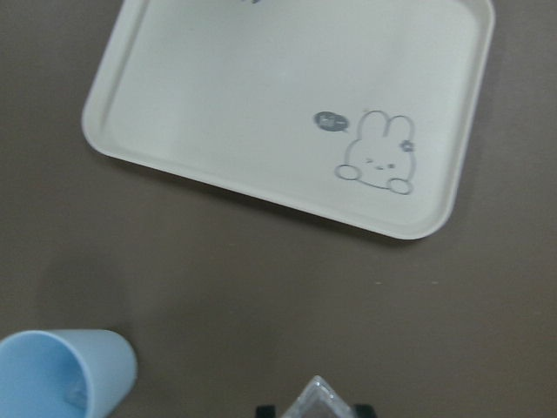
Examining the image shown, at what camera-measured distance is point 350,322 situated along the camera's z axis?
30.5 centimetres

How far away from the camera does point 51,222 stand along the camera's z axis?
341 mm

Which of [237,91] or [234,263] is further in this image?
[237,91]

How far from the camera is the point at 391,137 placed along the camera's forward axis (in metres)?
0.32

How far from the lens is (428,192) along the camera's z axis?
1.025ft

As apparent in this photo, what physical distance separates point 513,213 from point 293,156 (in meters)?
0.17

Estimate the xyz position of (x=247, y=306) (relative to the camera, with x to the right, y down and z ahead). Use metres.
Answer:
(-0.025, 0.077, 0.314)

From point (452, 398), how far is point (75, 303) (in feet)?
0.98

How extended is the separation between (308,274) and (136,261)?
14.1 cm

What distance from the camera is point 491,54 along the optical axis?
32.6 cm

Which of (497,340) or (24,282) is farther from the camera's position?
(24,282)

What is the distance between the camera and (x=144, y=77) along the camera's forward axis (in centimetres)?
35.2

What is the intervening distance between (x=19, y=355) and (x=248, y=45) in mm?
290

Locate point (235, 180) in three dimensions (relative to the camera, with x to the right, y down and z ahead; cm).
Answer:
(-3.6, -2.2, 32.9)

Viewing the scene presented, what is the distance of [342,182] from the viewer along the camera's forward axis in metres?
0.32

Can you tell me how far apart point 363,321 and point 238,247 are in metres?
0.11

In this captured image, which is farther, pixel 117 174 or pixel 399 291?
pixel 117 174

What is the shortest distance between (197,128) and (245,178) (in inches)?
2.42

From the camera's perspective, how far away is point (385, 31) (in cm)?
33.7

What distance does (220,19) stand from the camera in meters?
0.35

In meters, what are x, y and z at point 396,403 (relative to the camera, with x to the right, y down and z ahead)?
(0.085, 0.143, 0.293)
